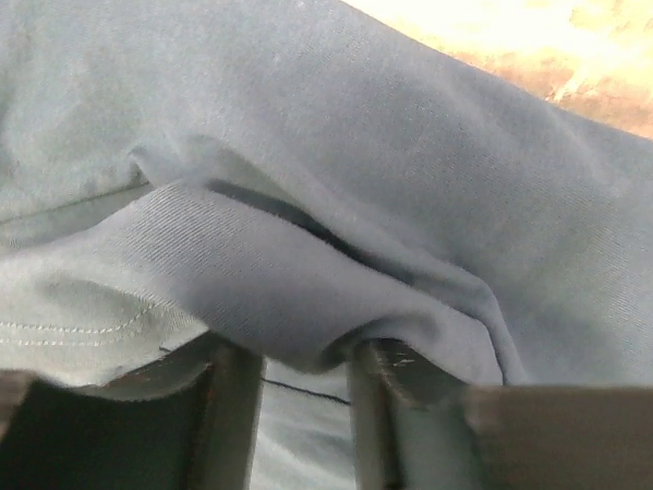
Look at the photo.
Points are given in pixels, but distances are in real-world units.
Point <188, 286> from point <176, 464>, distance?

5.8 cm

From the camera's viewpoint, is point <111, 318> closer in than point <295, 295>? Answer yes or no.

no

What's the length of the vector from point <295, 295> to point <505, 71>?

9.3 cm

Which is at a greater distance from the camera, point <589, 196> or point <176, 464>?

point <589, 196>

